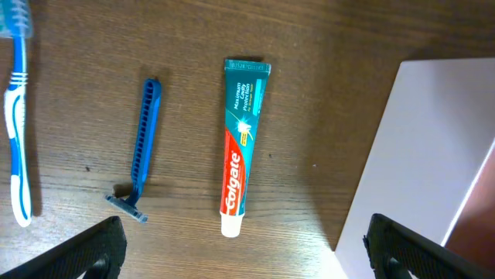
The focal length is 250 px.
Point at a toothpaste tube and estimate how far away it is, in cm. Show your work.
Position in the image: (246, 74)
Edge pixels: (242, 216), (248, 61)
Apparent size = √((248 − 242)² + (216 − 61)²) = 155 px
Real size ≈ 12.5 cm
Distance from the camera = focal length × real size / apparent size = 250 × 12.5 / 155 = 20.2 cm
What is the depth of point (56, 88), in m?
0.192
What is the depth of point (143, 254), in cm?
23.8
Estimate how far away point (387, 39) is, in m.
0.197
